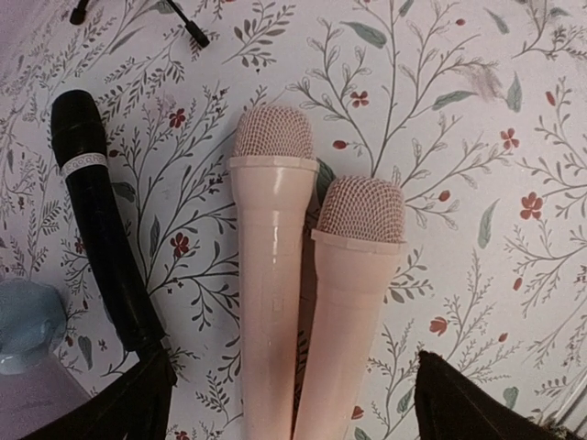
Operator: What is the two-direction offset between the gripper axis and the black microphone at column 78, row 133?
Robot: left 154 millimeters; up 62 millimeters
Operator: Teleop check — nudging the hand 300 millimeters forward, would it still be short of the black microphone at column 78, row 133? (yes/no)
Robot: no
